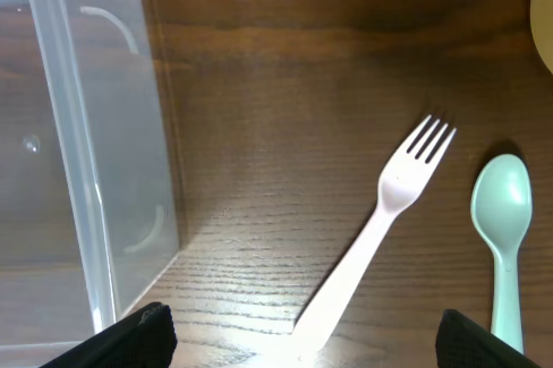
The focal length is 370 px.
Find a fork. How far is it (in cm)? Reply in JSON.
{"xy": [415, 159], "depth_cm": 20.9}
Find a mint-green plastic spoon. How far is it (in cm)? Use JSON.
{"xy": [501, 205], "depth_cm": 20.5}
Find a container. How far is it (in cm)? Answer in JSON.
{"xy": [60, 233], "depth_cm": 23.6}
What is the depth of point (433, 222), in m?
0.218
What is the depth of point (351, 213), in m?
0.221
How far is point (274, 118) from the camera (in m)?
0.214
